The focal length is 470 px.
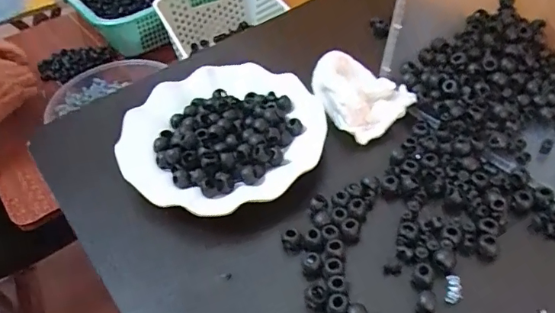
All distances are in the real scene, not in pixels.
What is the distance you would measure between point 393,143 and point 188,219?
18.8cm

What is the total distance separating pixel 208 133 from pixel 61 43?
1.019 metres

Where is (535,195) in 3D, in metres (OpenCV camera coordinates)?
(0.197, 0.030, 0.357)

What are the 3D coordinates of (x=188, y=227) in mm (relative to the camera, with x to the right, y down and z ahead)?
(-70, 56, 369)

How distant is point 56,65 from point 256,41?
0.546 metres

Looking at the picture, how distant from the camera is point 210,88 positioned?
450 mm

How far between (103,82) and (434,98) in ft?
2.165

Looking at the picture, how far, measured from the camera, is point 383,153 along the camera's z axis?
1.335 ft

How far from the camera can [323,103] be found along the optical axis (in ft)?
1.383

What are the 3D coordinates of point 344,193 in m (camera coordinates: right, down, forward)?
(0.053, 0.029, 0.371)

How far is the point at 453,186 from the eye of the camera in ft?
1.203

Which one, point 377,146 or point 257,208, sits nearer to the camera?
point 257,208

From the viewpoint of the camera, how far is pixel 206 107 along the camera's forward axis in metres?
0.433

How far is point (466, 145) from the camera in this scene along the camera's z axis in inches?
15.21

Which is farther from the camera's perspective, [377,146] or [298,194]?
[377,146]

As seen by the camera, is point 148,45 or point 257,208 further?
point 148,45

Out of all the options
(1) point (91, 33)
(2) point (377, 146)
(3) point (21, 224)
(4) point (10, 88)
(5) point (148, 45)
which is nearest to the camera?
(2) point (377, 146)

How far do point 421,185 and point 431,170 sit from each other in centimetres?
2.0

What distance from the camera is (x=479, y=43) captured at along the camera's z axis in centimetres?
44.0

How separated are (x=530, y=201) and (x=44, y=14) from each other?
4.801ft

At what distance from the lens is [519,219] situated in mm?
355

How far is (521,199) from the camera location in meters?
0.352

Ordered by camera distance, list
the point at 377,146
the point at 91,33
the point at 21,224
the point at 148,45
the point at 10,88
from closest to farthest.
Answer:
1. the point at 377,146
2. the point at 21,224
3. the point at 10,88
4. the point at 148,45
5. the point at 91,33
